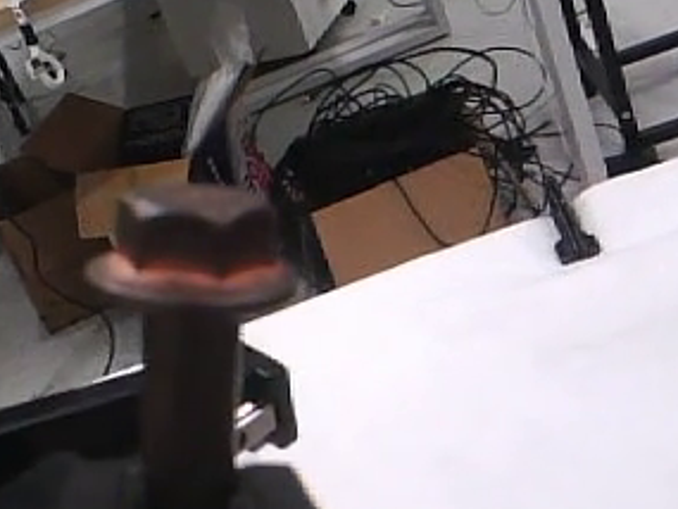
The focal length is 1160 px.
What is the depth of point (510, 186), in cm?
203.7
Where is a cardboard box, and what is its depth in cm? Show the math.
Location: (434, 208)
Edges: (325, 248), (492, 186)
Span in pixels = √((492 - 325)² + (248 - 186)²) = 178 px
Actual span ≈ 29.7 cm
Distance from the camera = focal length · actual span / span in pixels = 1160 · 29.7 / 178 = 193.6 cm
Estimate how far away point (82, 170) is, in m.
2.215
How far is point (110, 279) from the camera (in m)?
0.105
